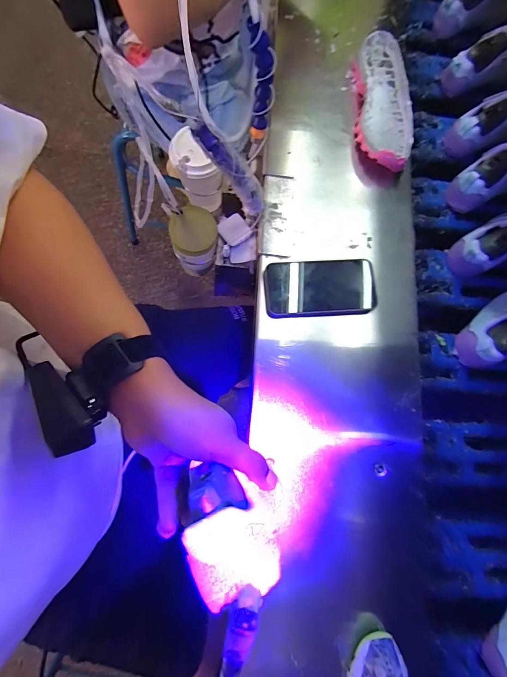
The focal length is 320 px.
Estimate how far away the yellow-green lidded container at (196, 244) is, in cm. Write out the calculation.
Endpoints: (193, 205), (194, 276)
Real size ≈ 12.1 cm
Size in the image = √((194 - 193)² + (276 - 205)²) = 71 px
Depth = focal length · real size / size in the image = 320 · 12.1 / 71 = 54.5 cm
